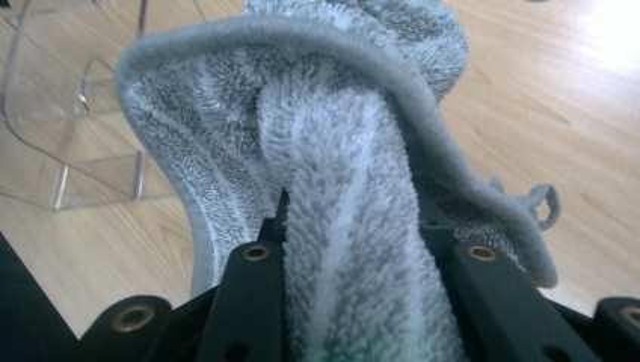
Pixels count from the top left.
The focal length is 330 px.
Prompt: Along the viewing direction, how far away is the spot at [207, 222] (cm)? Answer in a sentence.
Response: The distance from the camera to the spot at [207, 222] is 14.0 cm.

Prompt: Verify: the spot at [132, 240] has smaller depth from the camera than the spot at [65, 74].
Response: Yes.

Prompt: Find the depth of the spot at [568, 198]. Measure in cm. Answer in a sentence.
Response: From the lens, the spot at [568, 198] is about 24.9 cm away.

Prompt: How far do you reckon the spot at [65, 74] is from the spot at [132, 240] (cm)? Answer in a sentence.
Response: The distance separating the spot at [65, 74] and the spot at [132, 240] is roughly 22.1 cm.

Prompt: How far does the camera sit from the spot at [266, 246] (cm)? Answer in a sentence.
Response: The depth at the spot at [266, 246] is 7.8 cm.

Prompt: The spot at [529, 62] or the spot at [178, 58], which one's closer? Answer in a sentence.
Response: Between the spot at [529, 62] and the spot at [178, 58], the nearer to the camera turns out to be the spot at [178, 58].

